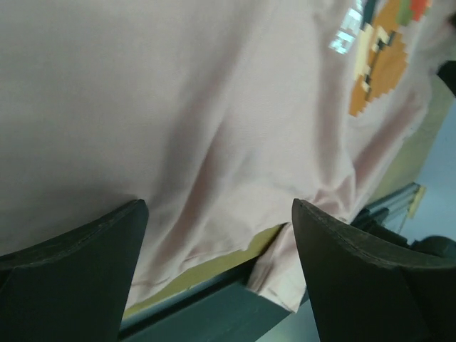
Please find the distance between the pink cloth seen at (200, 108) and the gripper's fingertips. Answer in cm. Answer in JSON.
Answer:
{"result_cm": 5.3}
